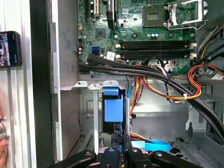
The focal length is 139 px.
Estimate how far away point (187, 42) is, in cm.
27.4
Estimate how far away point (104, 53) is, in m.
0.295
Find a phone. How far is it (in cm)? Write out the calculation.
Position in the image: (9, 49)
Edges: (10, 30), (10, 66)
Span in the image = 66 − 30 = 36 px
True span ≈ 8.0 cm
Depth = focal length × true span / span in the image = 139 × 8.0 / 36 = 30.9 cm
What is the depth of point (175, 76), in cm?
29.2
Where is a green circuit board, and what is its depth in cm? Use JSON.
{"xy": [140, 28], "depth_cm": 29.0}
